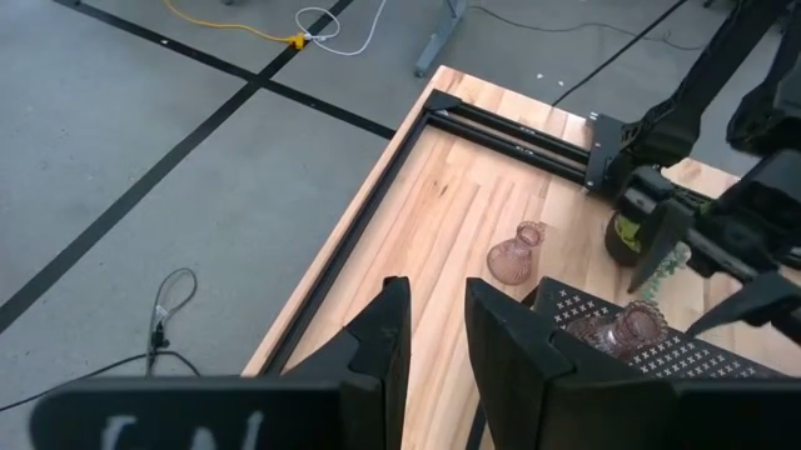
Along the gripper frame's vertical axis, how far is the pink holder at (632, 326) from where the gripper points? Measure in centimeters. 14.0 cm down
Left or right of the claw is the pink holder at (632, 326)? Right
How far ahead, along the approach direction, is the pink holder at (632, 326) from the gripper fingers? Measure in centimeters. 19.8 cm
